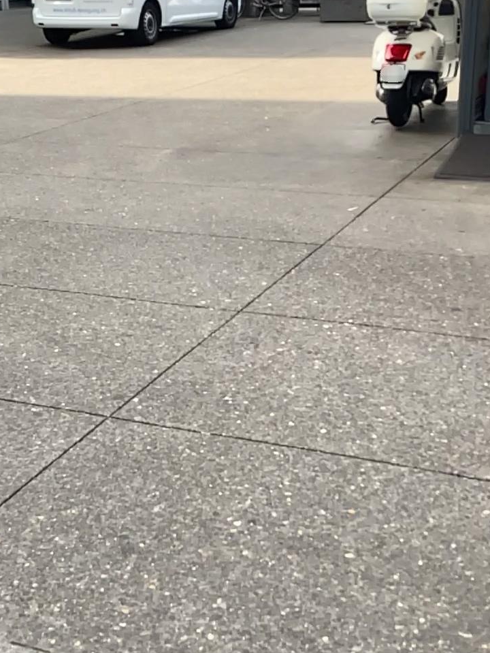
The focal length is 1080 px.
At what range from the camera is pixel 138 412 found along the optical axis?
3.47 meters

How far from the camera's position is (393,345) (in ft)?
13.0

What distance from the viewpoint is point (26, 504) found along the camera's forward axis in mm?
2925

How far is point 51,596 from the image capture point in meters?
2.52

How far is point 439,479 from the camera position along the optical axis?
3.03m

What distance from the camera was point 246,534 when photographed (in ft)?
9.10

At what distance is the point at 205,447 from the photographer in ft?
10.6

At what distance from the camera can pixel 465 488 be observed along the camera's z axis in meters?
2.97
